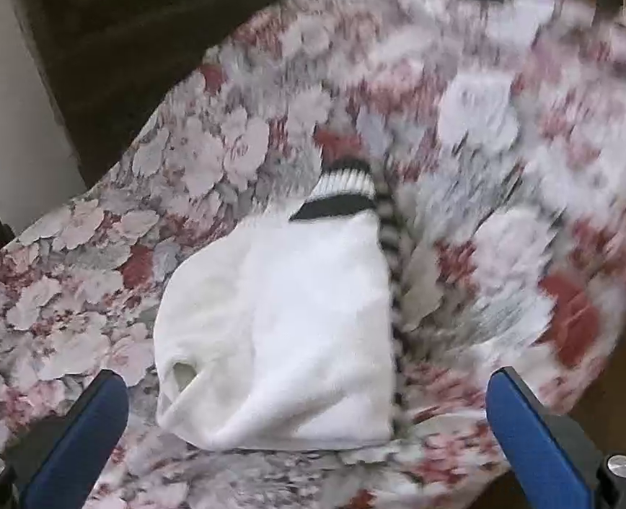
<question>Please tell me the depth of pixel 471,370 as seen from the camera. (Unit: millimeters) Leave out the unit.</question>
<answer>306</answer>
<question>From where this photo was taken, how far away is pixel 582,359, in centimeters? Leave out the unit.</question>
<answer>28.1</answer>
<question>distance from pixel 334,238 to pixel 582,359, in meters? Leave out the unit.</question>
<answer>0.228</answer>
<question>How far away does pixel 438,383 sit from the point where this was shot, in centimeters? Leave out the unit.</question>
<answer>32.1</answer>
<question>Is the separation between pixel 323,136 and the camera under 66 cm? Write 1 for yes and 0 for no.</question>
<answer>1</answer>
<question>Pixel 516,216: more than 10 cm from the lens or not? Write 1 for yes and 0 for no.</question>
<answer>1</answer>
